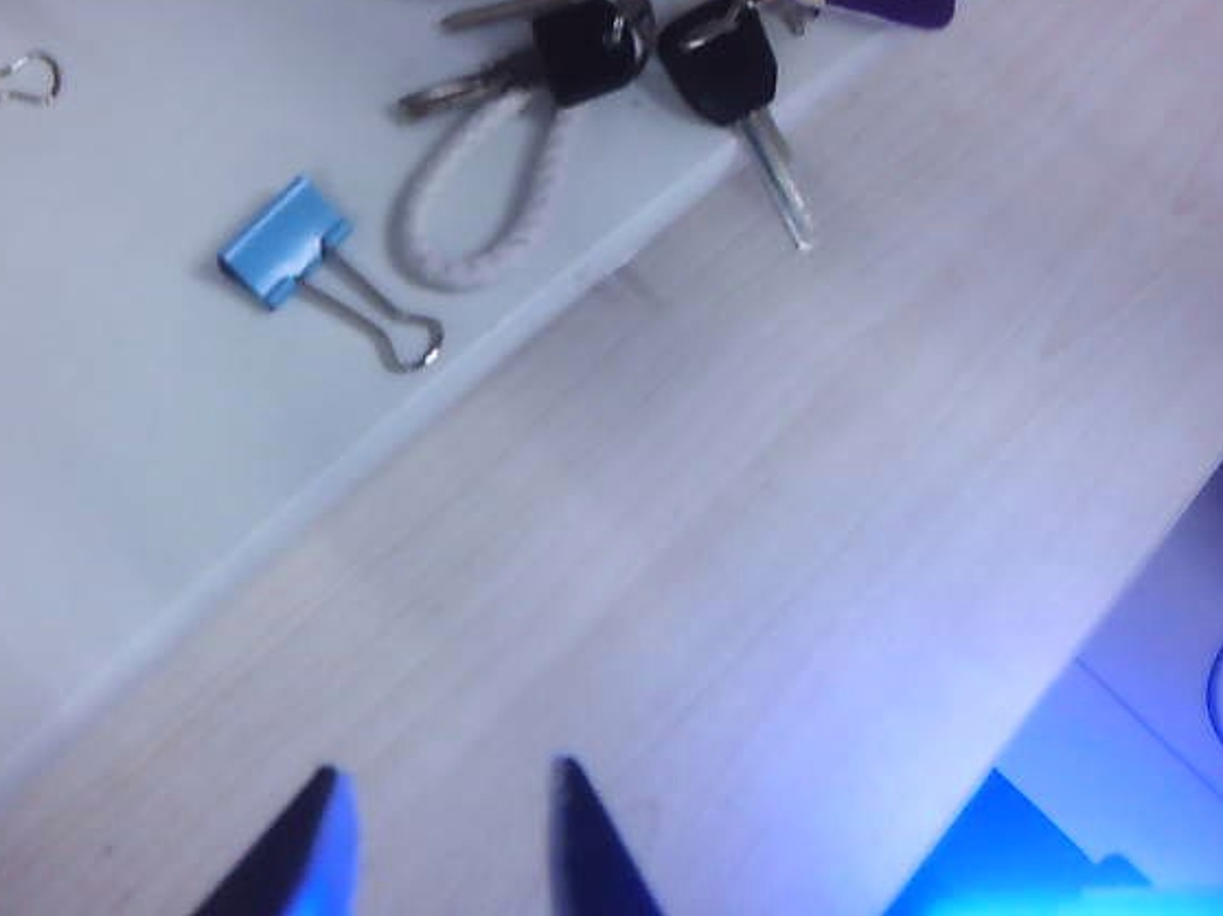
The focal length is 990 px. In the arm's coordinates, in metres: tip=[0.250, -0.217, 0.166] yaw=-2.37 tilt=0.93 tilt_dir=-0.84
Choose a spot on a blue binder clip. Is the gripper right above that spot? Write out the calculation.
Blue binder clip: at (281, 244)
Where the gripper would land: (465, 822)
Offset right in the image ≈ -0.045 m
Offset up in the image ≈ 0.109 m
Image right, in the arm's axes = (cos(yaw), sin(yaw)) = (cos(-2.37), sin(-2.37)) = (-0.717, -0.697)
Image up, in the arm's axes = (-sin(yaw), cos(yaw)) = (0.697, -0.717)
Move = offset right · image right + offset up · image up = -0.045 · (-0.717, -0.697) + 0.109 · (0.697, -0.717) = (0.108, -0.047) m
New position = tip + move = (0.250, -0.217) + (0.108, -0.047) = (0.358, -0.264) m
Length of the move = √(0.108² + (-0.047)²) = 0.118 m
Lined up (within 0.02 m)? 0.118 ≥ 0.02, so no
